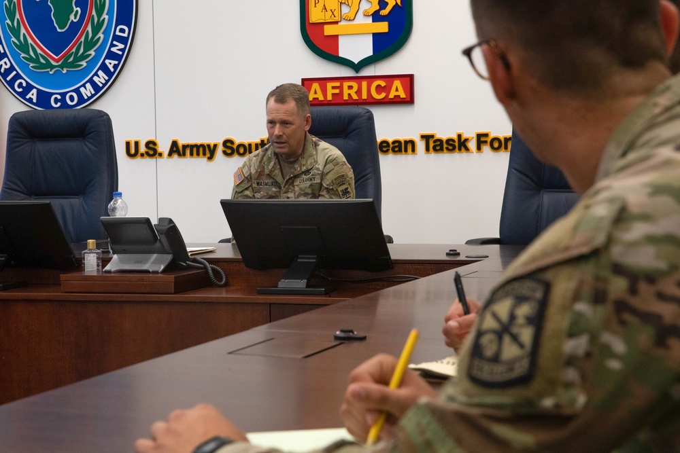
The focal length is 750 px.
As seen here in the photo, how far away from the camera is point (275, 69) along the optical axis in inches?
186

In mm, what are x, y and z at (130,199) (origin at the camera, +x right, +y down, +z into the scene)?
(-1433, -186, 5102)

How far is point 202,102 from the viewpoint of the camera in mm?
4891

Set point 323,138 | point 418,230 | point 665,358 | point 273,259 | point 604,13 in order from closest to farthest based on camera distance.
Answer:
1. point 665,358
2. point 604,13
3. point 273,259
4. point 323,138
5. point 418,230

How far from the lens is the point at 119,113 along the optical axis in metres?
5.05

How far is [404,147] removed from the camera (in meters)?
4.52

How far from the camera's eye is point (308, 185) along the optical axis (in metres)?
3.82

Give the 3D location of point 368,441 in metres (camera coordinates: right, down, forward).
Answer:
(0.03, 0.19, 0.67)

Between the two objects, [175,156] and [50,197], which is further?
[175,156]

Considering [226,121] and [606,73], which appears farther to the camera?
[226,121]

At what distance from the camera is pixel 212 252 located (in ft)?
9.61

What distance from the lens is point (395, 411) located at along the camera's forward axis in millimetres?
665

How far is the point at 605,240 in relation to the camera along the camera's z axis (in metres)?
0.41

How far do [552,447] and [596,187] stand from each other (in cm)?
15

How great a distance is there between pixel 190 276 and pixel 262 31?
263 centimetres

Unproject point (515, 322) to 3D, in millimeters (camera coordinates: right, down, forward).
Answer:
(101, 55, 427)

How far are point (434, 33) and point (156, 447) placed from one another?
13.3ft

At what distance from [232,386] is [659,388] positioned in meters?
0.67

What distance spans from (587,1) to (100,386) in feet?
2.54

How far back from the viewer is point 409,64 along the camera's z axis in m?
4.48

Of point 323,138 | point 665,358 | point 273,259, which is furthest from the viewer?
point 323,138

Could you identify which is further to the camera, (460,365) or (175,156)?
(175,156)

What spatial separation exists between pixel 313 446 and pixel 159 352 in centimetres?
173
